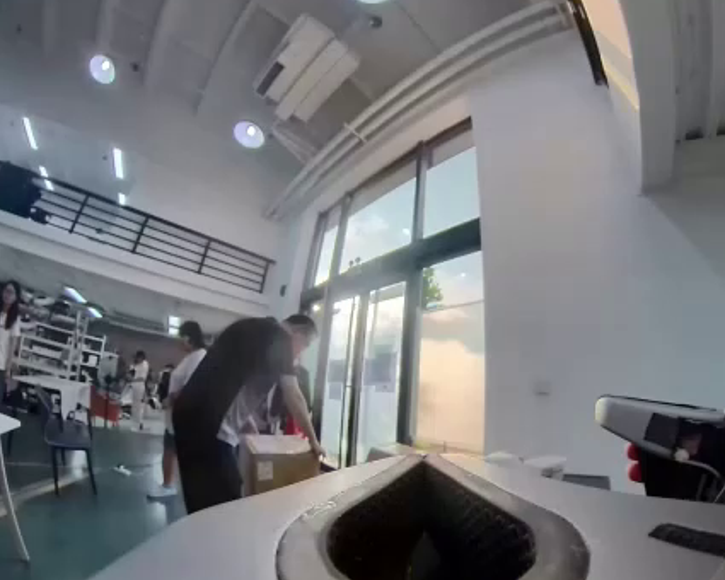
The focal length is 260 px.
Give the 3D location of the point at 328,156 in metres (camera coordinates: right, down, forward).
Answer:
(-0.638, -2.309, 4.369)

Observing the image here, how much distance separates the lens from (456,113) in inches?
116.83

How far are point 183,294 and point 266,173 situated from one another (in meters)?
3.191

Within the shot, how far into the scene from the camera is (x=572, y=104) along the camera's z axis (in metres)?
1.505

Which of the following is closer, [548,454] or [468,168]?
[548,454]

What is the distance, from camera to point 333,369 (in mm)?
3339

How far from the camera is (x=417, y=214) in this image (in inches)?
117.00

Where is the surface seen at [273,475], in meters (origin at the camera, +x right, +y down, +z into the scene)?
(-0.496, 0.922, 1.128)

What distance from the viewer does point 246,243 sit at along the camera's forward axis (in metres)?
5.385

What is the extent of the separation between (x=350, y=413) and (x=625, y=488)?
259.8cm

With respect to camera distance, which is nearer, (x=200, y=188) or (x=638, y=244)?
(x=638, y=244)

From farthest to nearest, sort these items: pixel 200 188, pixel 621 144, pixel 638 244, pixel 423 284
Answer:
1. pixel 200 188
2. pixel 423 284
3. pixel 621 144
4. pixel 638 244

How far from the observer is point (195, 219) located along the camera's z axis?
4785 mm

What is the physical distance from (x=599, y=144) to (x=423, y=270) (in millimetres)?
1942

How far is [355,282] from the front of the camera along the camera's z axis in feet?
11.321

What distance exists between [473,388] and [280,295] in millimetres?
3832

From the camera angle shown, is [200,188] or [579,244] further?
[200,188]

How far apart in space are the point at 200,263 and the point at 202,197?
4.494 feet

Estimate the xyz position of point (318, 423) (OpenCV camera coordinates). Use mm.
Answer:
(-646, 1761, 3204)

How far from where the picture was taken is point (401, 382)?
2.328 metres

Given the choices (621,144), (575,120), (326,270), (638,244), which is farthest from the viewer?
(326,270)

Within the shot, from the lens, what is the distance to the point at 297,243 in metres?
4.944

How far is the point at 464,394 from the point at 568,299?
3.669 feet
